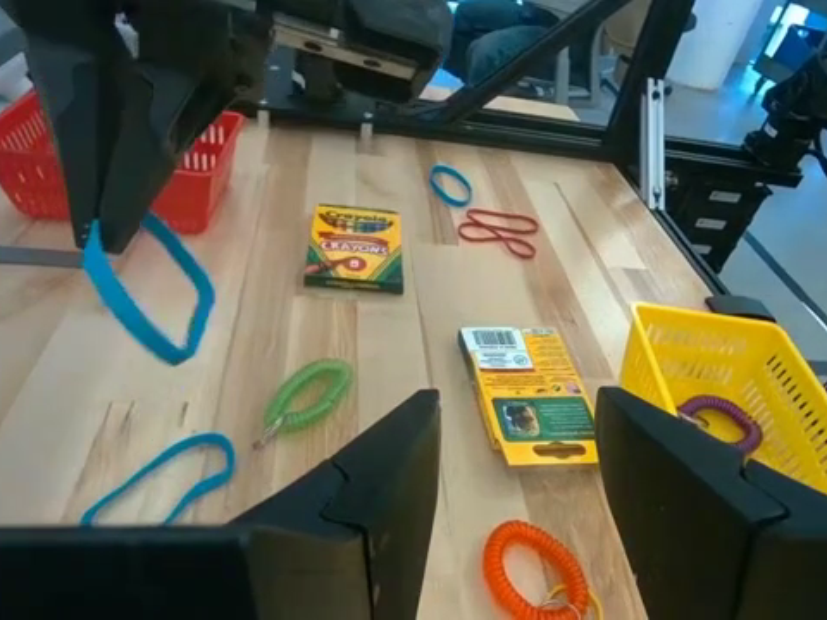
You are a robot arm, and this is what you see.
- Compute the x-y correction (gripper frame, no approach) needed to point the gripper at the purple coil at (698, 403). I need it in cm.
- You'd move 14.0cm right and 12.9cm down.
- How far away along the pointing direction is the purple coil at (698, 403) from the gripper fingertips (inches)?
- The purple coil at (698, 403) is 9.3in ahead.
